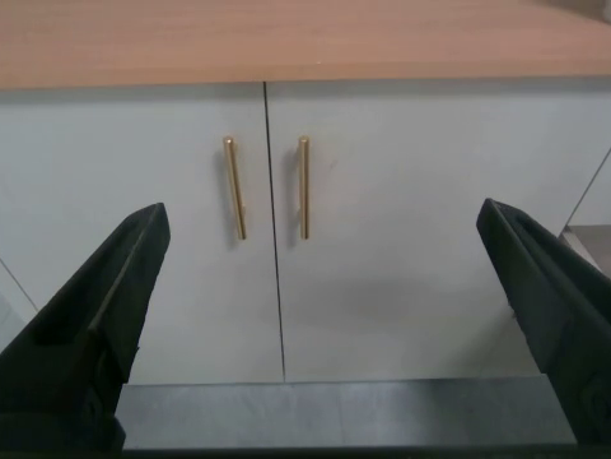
Q1. So how far away from us is the spot at [365, 52] in this picture, in cm?
A1. 38.0 centimetres

Q2. Distance of the spot at [451, 327] from the lens, in cm?
A2. 69.3 centimetres

Q3. Is it the spot at [242, 58] or the spot at [327, 379] that's closer to the camera?
A3. The spot at [242, 58]

Q4. Looking at this photo, what's the depth of the spot at [73, 259], in cm?
A4. 54.5 centimetres

Q5. Is the spot at [313, 304] out past 39 centimetres from the camera?
A5. Yes

